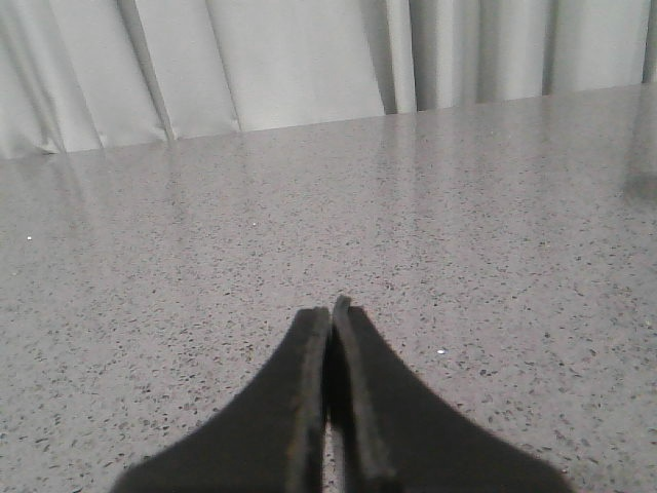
Give the depth of the spot at pixel x=426, y=336 relative to the camera. Report lengths in centimeters. Tell me briefly.
Looks like 24.4 centimeters.
How far are the spot at pixel x=415, y=252 and the spot at pixel x=409, y=275 from each other in centimeters? Tell me briefly.
Around 2.9 centimeters, point to point.
What is the depth value of the spot at pixel x=163, y=103 in centimeters? Tell me briefly.
64.9 centimeters.
How far is the spot at pixel x=415, y=252 from me, looking through this camera in centimeters? Tell me briefly.
32.2 centimeters, roughly.
